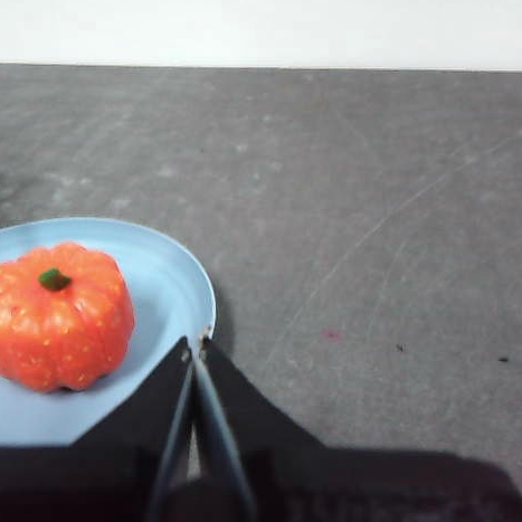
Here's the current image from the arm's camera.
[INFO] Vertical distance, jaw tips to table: 11.5 cm
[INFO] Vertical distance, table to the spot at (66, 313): 5.4 cm
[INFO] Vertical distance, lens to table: 21.5 cm
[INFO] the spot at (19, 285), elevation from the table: 5.9 cm
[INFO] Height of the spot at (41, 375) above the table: 2.7 cm
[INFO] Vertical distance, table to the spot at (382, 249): 0.0 cm
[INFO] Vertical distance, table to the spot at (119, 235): 1.9 cm
